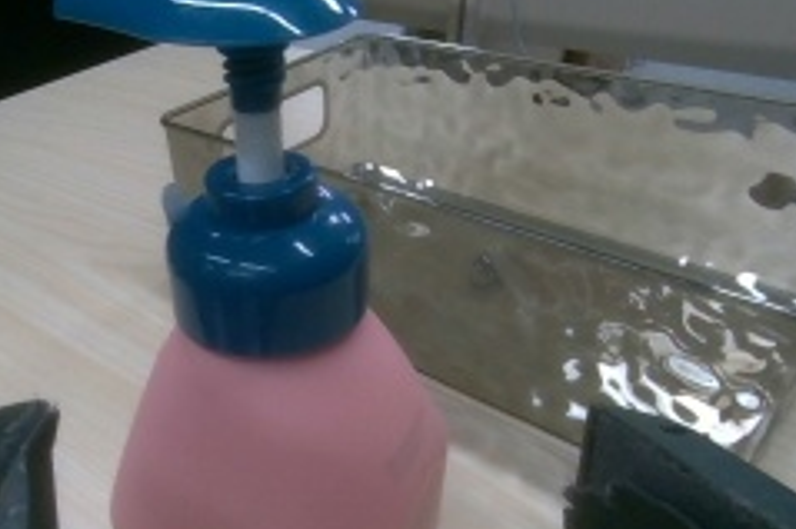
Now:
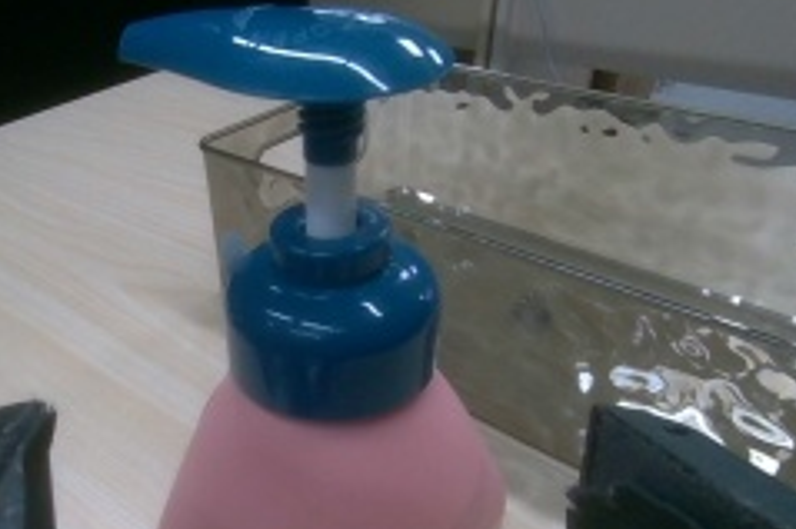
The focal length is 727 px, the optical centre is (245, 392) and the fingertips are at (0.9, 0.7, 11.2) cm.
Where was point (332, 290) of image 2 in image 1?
[265, 232]
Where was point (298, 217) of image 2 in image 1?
[230, 166]
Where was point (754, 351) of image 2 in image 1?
[684, 299]
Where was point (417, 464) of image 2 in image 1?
[351, 398]
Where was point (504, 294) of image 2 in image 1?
[457, 258]
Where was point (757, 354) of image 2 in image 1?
[688, 302]
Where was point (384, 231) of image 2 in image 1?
[310, 177]
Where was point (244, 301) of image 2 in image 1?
[184, 248]
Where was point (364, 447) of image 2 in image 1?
[300, 382]
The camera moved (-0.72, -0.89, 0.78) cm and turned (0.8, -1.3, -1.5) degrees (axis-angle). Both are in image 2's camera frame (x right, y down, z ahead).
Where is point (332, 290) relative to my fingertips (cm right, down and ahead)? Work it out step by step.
In image 1: (265, 232)
Lens distortion: small
With the camera's turn undone = (265, 232) rotated by (-0.8, 1.3, 1.5) degrees = (285, 243)
Shift in x = 285 - 332 = -47 px
Pixels from centre = 285 - 245 = 40 px
Depth = (focal length * move right - pixels from centre * move ahead) / shift = (727 * (-0.72) - 40 * 0.78) / (-47) = (-523.44 - 31.2) / (-47) = -554.64 / (-47) = 11.8 cm
Right of the camera = (x - centre x) * depth / focal length = (332 - 245) * 11.8 / 727 = 1.4 cm
Down from the camera = (y - centre y) * depth / focal length = (290 - 392) * 11.8 / 727 = -1.7 cm
From the fingertips = (right, down, depth) - fingertips = (1.4, -1.7, 11.8) - (0.9, 0.7, 11.2) = (0.5, -2.4, 0.6) cm
If I closed now, would that point be between the fingertips? no
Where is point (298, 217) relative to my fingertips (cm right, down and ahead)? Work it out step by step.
In image 1: (230, 166)
Lens distortion: small
With the camera's turn undone = (230, 166) rotated by (-0.8, 1.3, 1.5) degrees = (252, 177)
Shift in x = 252 - 298 = -46 px
Pixels from centre = 252 - 245 = 7 px
Depth = (focal length * move right - pixels from centre * move ahead) / shift = (727 * (-0.72) - 7 * 0.78) / (-46) = (-523.44 - 5.46) / (-46) = -528.9 / (-46) = 11.5 cm
Right of the camera = (x - centre x) * depth / focal length = (298 - 245) * 11.5 / 727 = 0.8 cm
Down from the camera = (y - centre y) * depth / focal length = (217 - 392) * 11.5 / 727 = -2.8 cm
From the fingertips = (right, down, depth) - fingertips = (0.8, -2.8, 11.5) - (0.9, 0.7, 11.2) = (-0.1, -3.5, 0.3) cm
If I closed now, would that point be between the fingertips? no
